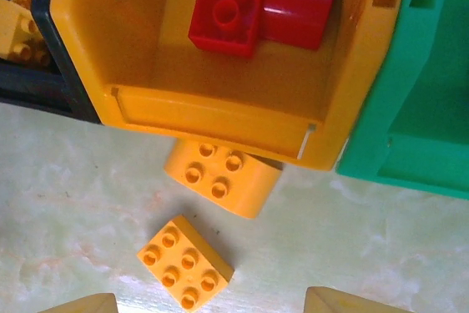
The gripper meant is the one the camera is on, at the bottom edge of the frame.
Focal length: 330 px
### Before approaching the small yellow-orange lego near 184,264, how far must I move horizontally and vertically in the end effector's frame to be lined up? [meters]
The sideways and vertical offset from the gripper's axis to the small yellow-orange lego near 184,264 is 0.013 metres left and 0.048 metres down.

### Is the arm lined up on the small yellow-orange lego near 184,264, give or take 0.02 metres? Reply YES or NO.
NO

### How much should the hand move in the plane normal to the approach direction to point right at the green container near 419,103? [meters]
The in-plane displacement from the gripper axis to the green container near 419,103 amounts to 0.105 metres right and 0.039 metres up.

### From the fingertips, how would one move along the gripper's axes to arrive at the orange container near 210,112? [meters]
That's 0.001 metres right, 0.037 metres up and 0.078 metres forward.

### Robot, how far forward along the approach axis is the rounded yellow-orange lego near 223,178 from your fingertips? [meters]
0.088 metres from the fingertips.

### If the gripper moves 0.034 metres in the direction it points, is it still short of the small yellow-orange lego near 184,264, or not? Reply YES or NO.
YES

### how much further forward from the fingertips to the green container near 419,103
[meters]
It's 0.092 metres.

